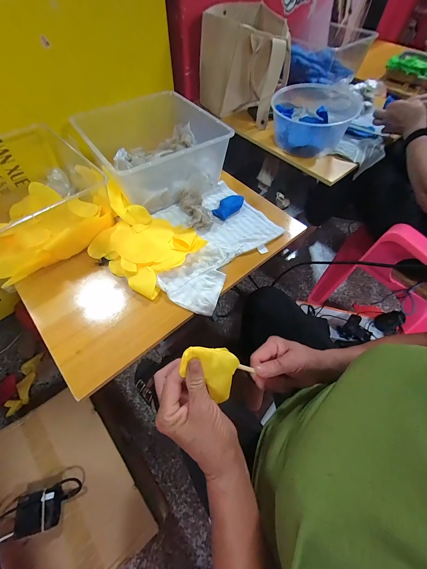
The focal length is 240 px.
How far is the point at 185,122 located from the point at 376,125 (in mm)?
569

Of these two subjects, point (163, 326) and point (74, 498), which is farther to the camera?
point (74, 498)

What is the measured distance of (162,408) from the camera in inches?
10.02

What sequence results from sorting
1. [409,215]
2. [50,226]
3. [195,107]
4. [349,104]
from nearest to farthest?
[50,226] → [195,107] → [409,215] → [349,104]

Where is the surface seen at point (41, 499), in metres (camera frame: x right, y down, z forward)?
(-0.382, 0.478, 0.544)

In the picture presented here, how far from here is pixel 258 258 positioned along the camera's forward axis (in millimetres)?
559

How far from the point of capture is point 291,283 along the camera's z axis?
1.114m

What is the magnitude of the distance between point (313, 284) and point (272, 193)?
56.2 cm

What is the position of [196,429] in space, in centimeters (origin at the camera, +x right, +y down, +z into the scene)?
(-1.7, 14.5, 24.5)

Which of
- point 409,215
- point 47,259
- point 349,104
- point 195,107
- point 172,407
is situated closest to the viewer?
point 172,407

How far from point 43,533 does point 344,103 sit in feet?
4.649

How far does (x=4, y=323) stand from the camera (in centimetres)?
99.1

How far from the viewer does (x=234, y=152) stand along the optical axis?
1121 mm

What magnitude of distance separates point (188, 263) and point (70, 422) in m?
0.536

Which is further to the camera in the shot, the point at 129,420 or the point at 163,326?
the point at 129,420

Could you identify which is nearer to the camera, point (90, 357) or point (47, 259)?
point (90, 357)

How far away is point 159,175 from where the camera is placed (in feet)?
2.110

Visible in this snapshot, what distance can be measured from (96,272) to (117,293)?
0.079 m

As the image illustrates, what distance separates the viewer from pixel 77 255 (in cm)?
54.6

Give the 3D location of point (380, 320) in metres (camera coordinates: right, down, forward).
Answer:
(0.515, 0.113, 0.755)

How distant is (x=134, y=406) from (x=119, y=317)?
511mm

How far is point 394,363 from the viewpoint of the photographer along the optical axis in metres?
0.262

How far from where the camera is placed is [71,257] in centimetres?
54.0
